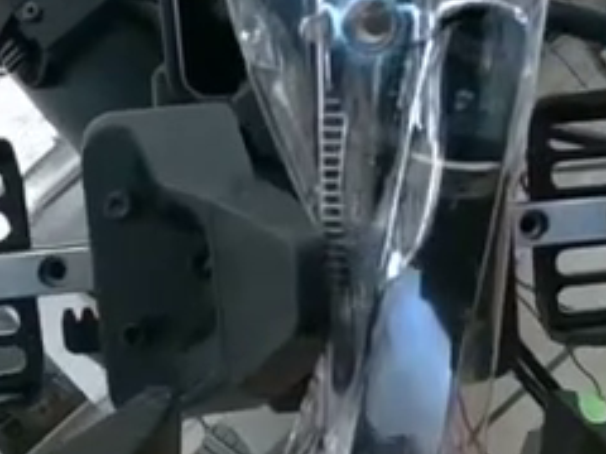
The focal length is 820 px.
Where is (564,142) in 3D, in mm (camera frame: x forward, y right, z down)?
(193, 60, -19)

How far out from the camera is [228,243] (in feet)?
0.41

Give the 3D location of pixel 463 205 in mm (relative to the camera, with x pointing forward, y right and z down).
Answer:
(96, 19, -2)

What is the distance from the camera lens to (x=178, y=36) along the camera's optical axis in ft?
0.64

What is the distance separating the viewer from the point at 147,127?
6.05 inches

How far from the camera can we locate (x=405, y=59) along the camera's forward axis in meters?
0.10

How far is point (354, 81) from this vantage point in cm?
9.9

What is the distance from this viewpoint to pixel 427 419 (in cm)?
9.9

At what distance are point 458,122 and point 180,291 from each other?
76 mm

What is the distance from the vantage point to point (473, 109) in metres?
0.09

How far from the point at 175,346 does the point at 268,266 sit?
50mm

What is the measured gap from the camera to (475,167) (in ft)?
0.31

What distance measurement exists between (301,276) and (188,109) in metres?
0.07

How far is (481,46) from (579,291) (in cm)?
11.7

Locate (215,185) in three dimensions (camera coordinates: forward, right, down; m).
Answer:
(0.140, -0.015, -0.007)

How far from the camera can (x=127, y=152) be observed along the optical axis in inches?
6.03

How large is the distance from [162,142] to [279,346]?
0.182 ft
